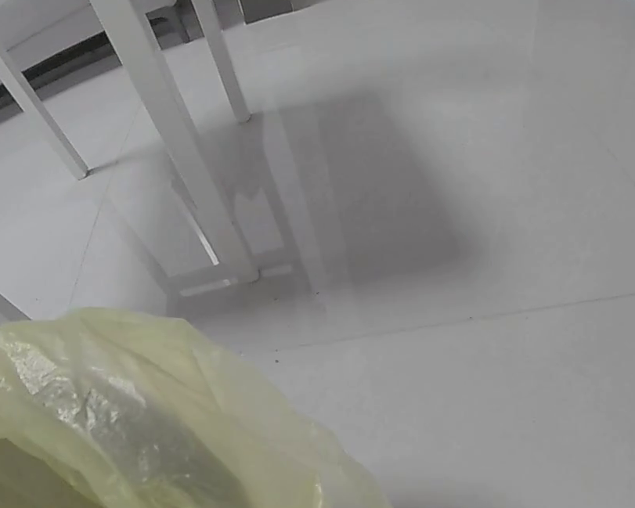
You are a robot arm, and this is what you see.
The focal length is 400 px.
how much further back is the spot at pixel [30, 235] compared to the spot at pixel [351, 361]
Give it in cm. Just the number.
27.9
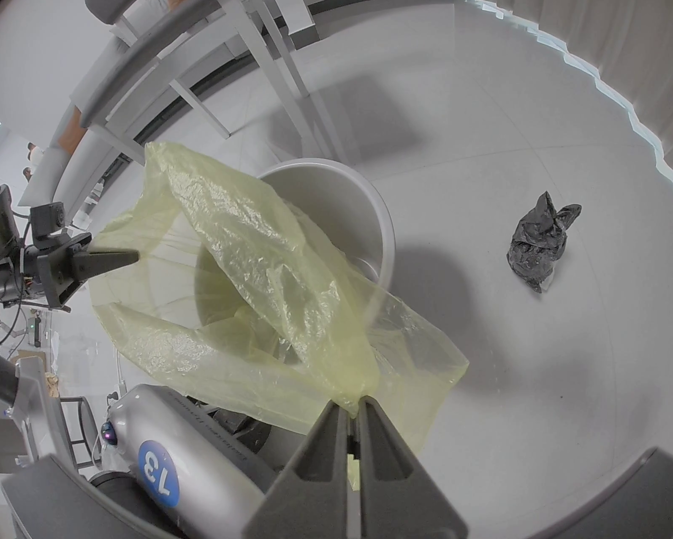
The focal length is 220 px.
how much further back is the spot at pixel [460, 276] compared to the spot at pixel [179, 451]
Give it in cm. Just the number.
18.7
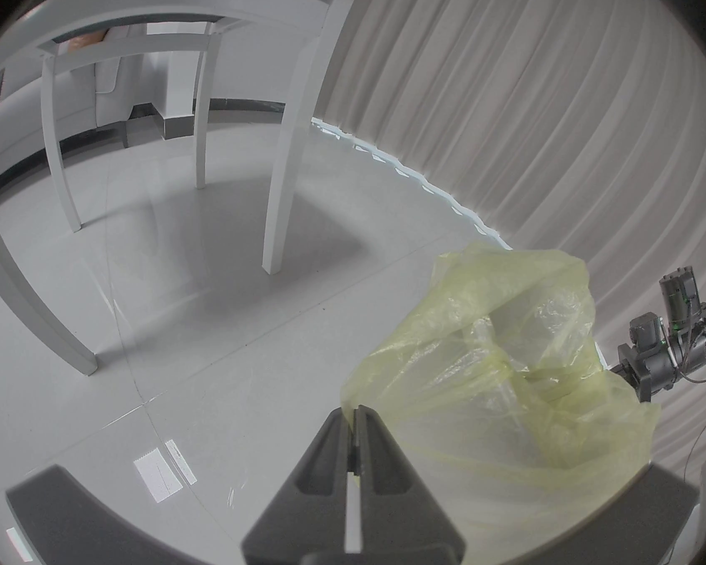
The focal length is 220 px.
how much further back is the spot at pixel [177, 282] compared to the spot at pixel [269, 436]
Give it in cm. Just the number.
8.5
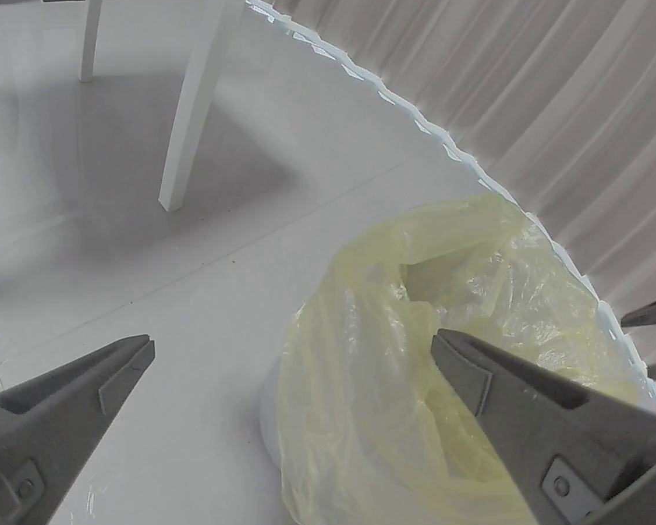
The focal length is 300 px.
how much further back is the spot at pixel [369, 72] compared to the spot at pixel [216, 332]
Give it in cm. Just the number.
93.5
